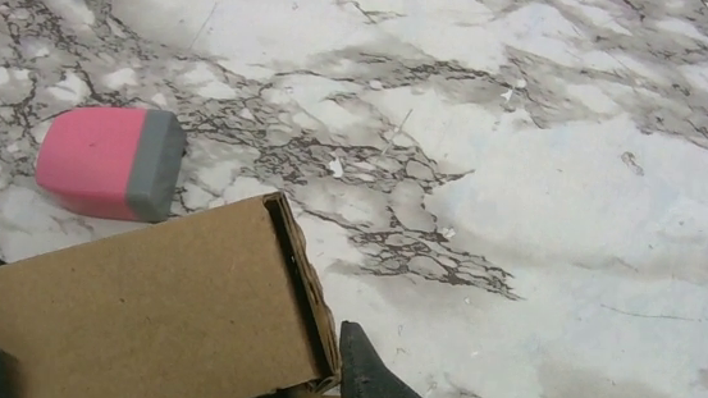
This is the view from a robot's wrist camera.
Question: how far ahead of the gripper tips is the pink eraser located at (109, 158) along its axis
I need it in cm. Answer in a sentence.
Answer: Projected onto the approach axis, the distance from the fingertips to the pink eraser located at (109, 158) comes to 9.1 centimeters.

Question: Report fingertip-to-box located at (163, 321) range. I need it in cm. Answer in a sentence.
Answer: Measured at the fingertips, my distance to the box located at (163, 321) is 7.2 centimeters.

Question: Work out how far left or right the pink eraser located at (109, 158) is from the claw. I need it in cm. Answer in a sentence.
Answer: The side offset from the fingertips to the pink eraser located at (109, 158) works out to 8.4 centimeters to the left.

